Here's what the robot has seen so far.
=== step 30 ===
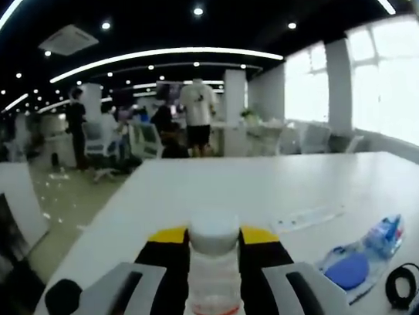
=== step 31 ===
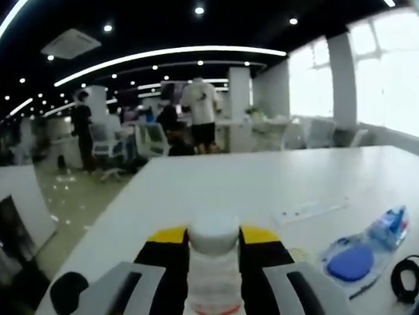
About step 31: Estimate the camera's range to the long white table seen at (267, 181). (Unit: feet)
It's roughly 1.7 ft from the lens.
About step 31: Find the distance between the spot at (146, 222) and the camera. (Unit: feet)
The spot at (146, 222) sits about 1.1 ft away.
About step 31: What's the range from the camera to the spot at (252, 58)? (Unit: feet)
14.9 ft, roughly.
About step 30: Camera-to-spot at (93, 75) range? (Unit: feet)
Approximately 12.1 ft.
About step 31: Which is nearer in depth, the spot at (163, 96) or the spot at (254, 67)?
The spot at (163, 96) is the nearer one.
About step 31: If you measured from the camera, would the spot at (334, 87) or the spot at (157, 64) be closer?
Looks like the spot at (334, 87).
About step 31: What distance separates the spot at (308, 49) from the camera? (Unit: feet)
Its depth is about 8.7 ft.
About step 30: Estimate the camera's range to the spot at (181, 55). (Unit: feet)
Approximately 13.3 ft.
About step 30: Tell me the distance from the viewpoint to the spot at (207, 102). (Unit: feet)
The depth is 7.7 ft.
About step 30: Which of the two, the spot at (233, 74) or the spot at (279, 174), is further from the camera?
The spot at (233, 74) is farther.
